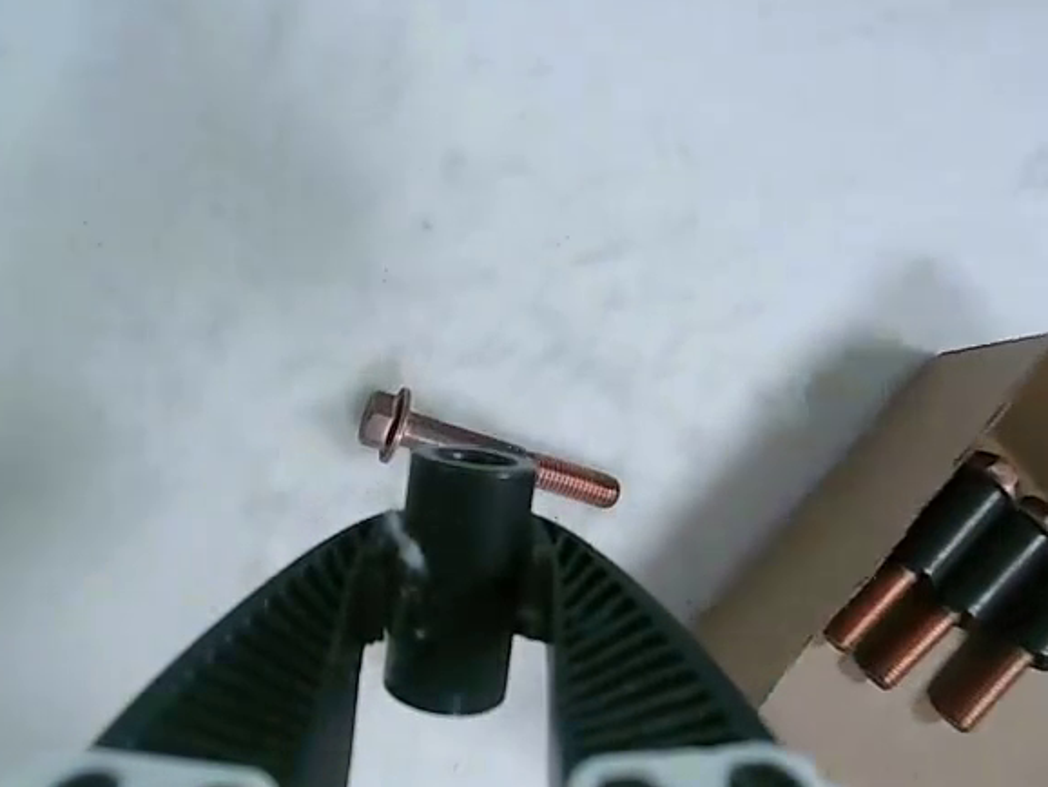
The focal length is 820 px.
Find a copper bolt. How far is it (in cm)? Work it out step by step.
Position in the image: (388, 425)
Opposite edges: (361, 418), (574, 462)
Size in pixels = √((574 − 361)² + (462 − 418)²) = 217 px
Real size ≈ 6.1 cm
Depth = focal length × real size / size in pixels = 820 × 6.1 / 217 = 23.1 cm
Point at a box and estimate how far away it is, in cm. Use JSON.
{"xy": [932, 782], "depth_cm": 25.0}
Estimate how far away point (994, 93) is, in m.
0.275
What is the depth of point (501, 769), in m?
0.230
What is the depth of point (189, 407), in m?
0.218
